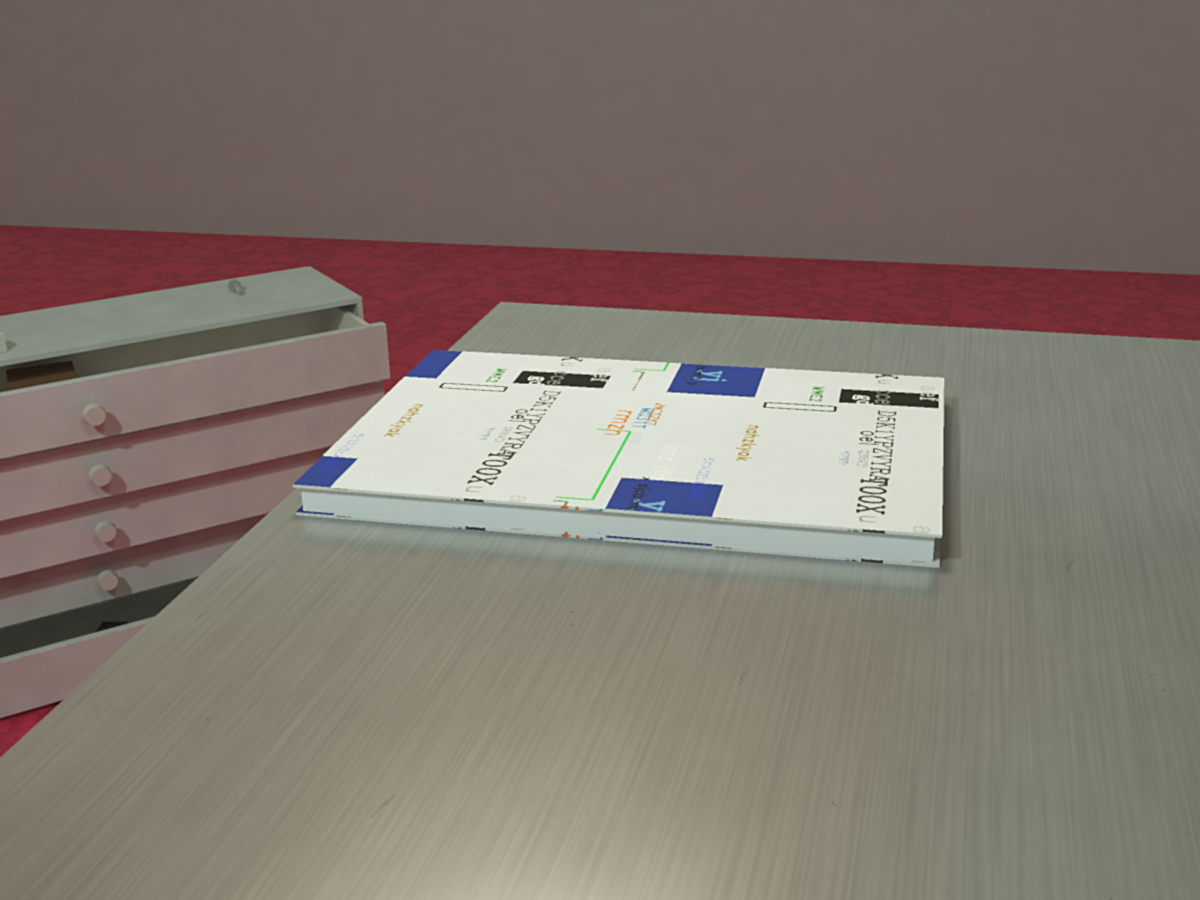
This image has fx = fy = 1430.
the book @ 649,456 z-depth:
47.3 centimeters
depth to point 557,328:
64.0 centimeters
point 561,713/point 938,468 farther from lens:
point 938,468
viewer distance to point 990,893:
28.7 centimeters
